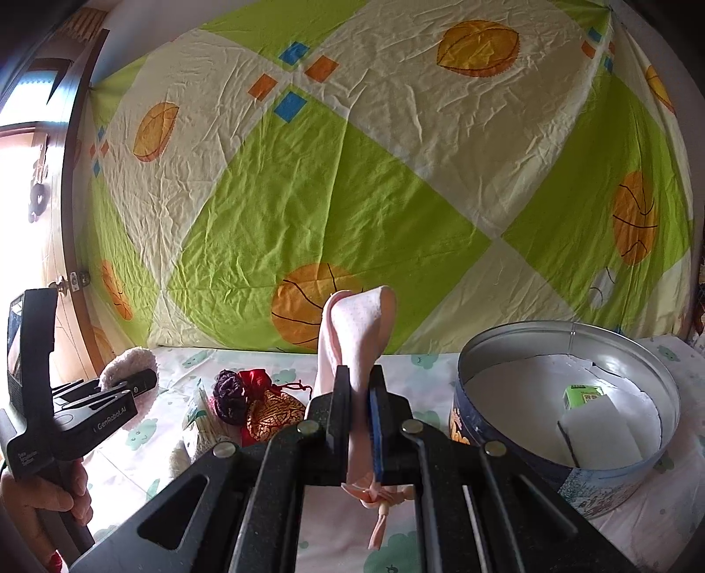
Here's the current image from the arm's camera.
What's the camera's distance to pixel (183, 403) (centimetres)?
31.6 cm

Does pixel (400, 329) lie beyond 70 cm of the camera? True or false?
false

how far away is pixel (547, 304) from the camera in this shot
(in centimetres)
34.4 cm

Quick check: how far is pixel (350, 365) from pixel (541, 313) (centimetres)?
37.4 cm

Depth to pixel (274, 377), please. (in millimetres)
386 mm

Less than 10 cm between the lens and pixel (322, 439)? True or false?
true

